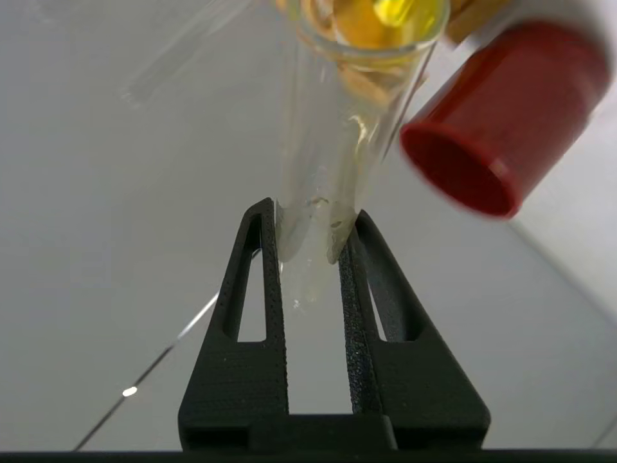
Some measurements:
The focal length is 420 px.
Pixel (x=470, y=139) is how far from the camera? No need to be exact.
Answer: about 22 centimeters
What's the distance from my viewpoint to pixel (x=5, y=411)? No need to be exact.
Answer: about 41 centimeters
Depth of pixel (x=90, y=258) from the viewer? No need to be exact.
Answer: about 42 centimeters
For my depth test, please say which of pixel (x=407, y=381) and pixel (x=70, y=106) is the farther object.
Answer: pixel (x=70, y=106)
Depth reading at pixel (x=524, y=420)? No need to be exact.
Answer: about 48 centimeters
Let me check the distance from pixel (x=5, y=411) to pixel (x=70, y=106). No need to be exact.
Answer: about 33 centimeters
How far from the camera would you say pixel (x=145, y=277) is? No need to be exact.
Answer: about 42 centimeters
